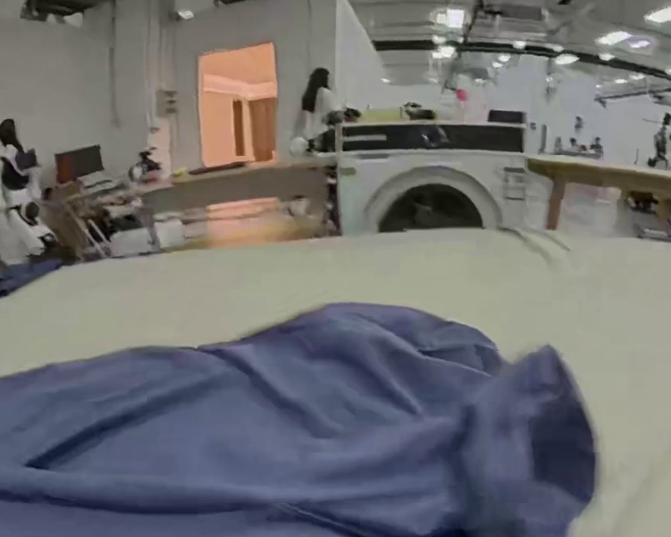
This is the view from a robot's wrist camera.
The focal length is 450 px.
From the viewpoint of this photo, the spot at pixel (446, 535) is 0.6 ft away.
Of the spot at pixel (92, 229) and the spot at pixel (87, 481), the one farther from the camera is the spot at pixel (92, 229).
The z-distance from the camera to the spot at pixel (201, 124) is 21.6 ft.
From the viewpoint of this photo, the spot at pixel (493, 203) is 4.6 ft away.
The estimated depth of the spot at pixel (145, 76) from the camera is 18.5 ft.
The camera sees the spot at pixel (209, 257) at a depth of 3.3 ft.
